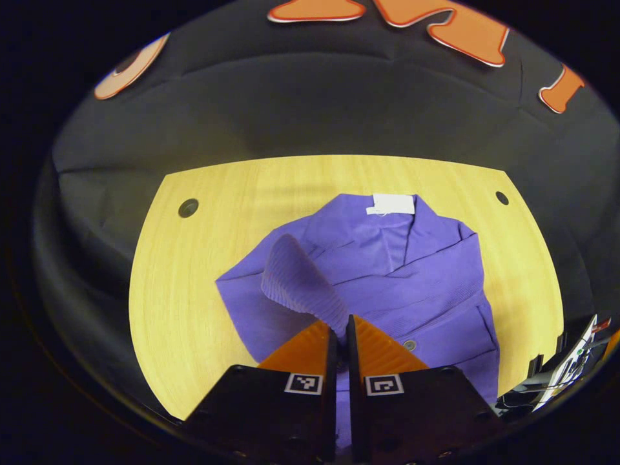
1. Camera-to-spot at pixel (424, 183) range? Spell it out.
forty-six centimetres
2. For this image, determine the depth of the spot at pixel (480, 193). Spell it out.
forty-four centimetres
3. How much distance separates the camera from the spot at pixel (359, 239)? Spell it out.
thirty-nine centimetres
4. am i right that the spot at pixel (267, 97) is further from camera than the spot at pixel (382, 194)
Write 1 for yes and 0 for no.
0
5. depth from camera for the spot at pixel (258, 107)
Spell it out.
thirty-one centimetres
